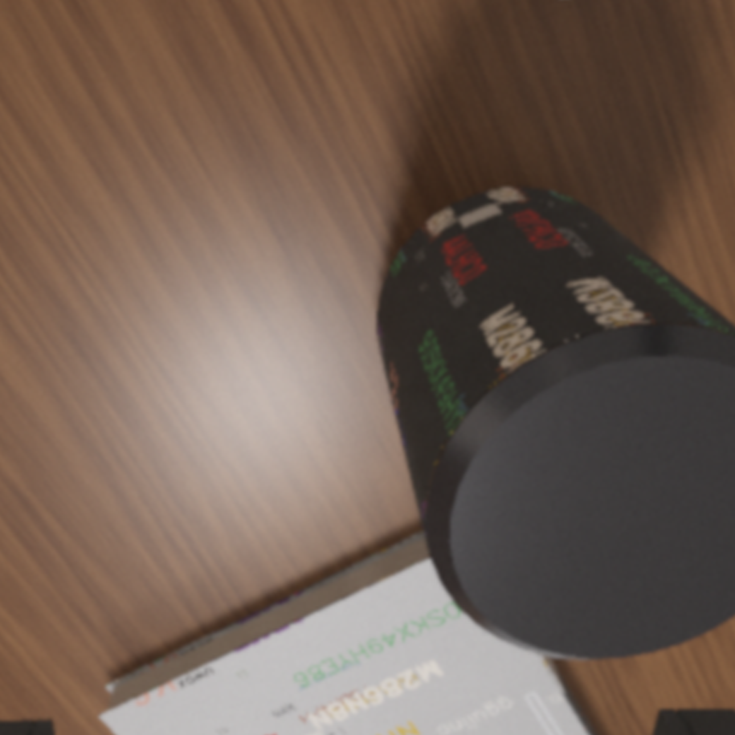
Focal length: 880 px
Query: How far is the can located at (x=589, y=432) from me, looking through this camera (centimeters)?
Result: 15.7
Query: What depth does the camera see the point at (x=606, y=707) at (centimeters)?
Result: 33.4
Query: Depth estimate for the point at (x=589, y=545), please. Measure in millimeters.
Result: 167
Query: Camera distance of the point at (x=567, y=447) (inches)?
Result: 6.2
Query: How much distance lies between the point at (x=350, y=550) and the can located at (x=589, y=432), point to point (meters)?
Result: 0.154
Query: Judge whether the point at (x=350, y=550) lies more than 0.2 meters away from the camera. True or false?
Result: True
